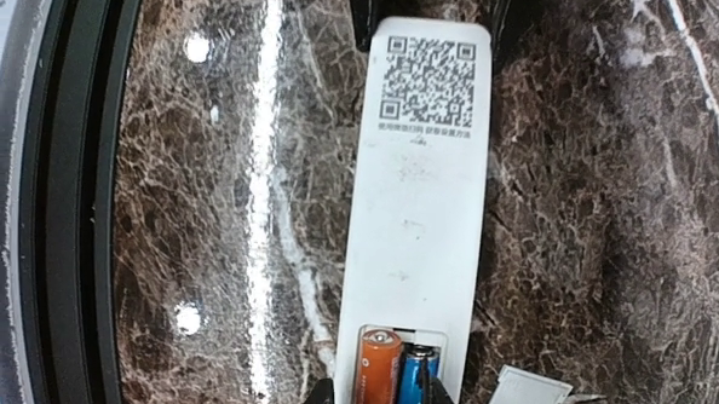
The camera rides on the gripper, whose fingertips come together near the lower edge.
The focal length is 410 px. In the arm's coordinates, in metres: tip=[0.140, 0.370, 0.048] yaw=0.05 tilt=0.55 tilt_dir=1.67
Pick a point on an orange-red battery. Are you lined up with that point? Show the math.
Orange-red battery: at (380, 344)
Spot straight below the gripper: (377, 388)
Gap right in the picture ≈ 0.002 m
Gap up in the picture ≈ 0.012 m
Picture right, in the arm's axes = (cos(yaw), sin(yaw)) = (cos(0.05), sin(0.05)) = (0.999, 0.050)
Picture up, in the arm's axes = (-sin(yaw), cos(yaw)) = (-0.050, 0.999)
Move = gap right · picture right + gap up · picture up = 0.002 · (0.999, 0.050) + 0.012 · (-0.050, 0.999) = (0.001, 0.012) m
Goal = tip + move = (0.140, 0.370) + (0.001, 0.012) = (0.141, 0.382) m
Distance to move = √(0.001² + 0.012²) = 0.012 m
Lined up (within 0.02 m)? 0.012 < 0.02, so yes
